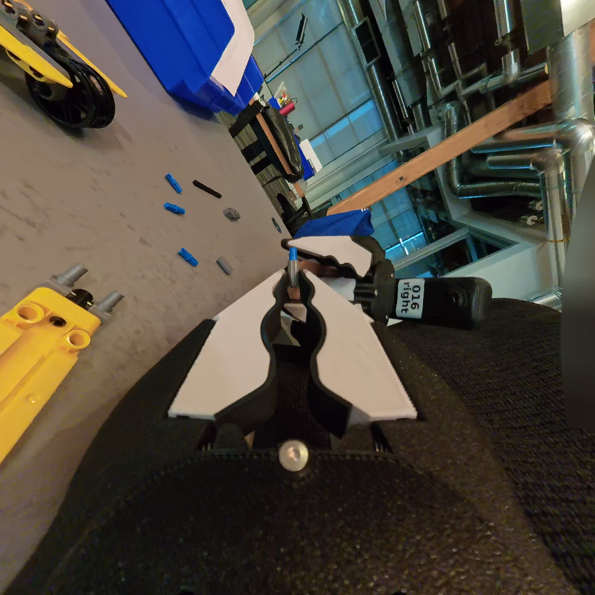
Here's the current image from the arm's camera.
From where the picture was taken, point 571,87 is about 1801 millimeters away.
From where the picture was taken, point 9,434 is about 68 millimeters away.
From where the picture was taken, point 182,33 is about 263 millimeters away.
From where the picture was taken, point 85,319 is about 97 millimeters away.
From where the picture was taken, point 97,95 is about 133 millimeters away.
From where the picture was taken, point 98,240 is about 127 millimeters away.
